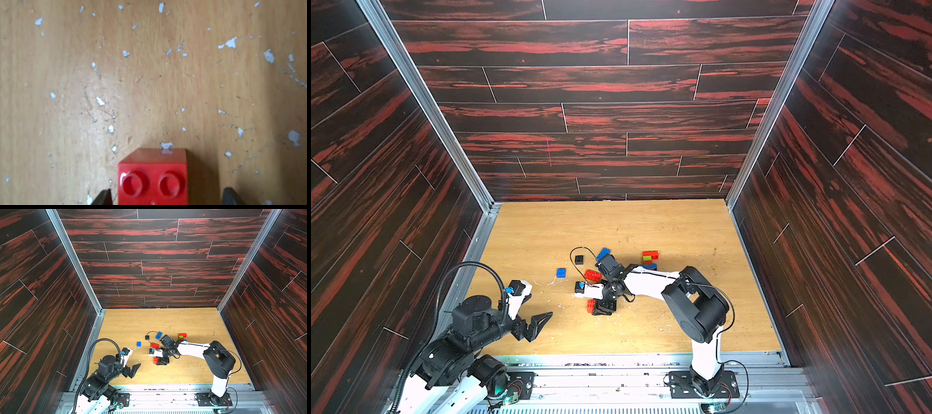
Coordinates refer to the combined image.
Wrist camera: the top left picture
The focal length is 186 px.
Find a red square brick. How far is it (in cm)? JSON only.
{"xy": [153, 202], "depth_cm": 8.0}
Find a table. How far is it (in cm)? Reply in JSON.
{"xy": [65, 72], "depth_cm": 13.2}
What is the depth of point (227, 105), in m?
0.12
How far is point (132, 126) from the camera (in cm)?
12.3
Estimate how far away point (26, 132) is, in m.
0.13
